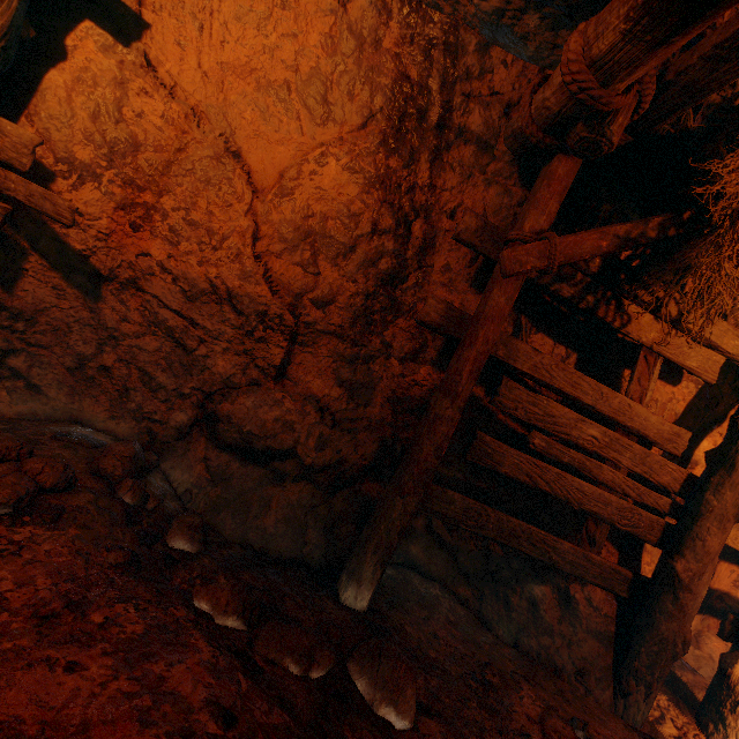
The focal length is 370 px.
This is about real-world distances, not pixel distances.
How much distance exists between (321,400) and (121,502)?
5.21 feet

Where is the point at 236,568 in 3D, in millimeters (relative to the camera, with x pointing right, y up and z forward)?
(-933, -1393, 2584)

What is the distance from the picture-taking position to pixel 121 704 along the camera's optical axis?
1312 mm

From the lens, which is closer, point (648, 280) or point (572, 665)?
point (648, 280)

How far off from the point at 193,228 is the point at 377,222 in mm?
1486

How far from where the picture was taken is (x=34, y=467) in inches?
89.0

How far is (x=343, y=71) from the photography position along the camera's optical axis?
3100 mm

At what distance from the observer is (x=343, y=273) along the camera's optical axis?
3.09 meters

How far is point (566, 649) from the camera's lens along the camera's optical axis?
315 centimetres

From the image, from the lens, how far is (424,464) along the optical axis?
274cm

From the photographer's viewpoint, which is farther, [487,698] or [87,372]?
[87,372]

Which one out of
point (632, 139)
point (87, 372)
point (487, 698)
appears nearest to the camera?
point (487, 698)

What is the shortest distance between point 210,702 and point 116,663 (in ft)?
1.35

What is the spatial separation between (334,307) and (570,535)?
3.00 m

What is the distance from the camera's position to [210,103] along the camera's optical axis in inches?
119

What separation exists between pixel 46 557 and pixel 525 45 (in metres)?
4.77

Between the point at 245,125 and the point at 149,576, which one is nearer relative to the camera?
the point at 149,576

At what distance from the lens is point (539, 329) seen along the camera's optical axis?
347 cm

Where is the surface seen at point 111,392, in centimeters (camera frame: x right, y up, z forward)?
(-216, -19, 310)

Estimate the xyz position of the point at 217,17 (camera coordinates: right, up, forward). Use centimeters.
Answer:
(-122, 283, 298)

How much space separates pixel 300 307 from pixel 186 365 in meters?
1.13

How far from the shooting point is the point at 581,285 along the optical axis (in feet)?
9.81

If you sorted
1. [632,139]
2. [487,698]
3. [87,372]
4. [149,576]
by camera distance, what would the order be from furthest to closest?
[87,372] > [632,139] > [487,698] > [149,576]
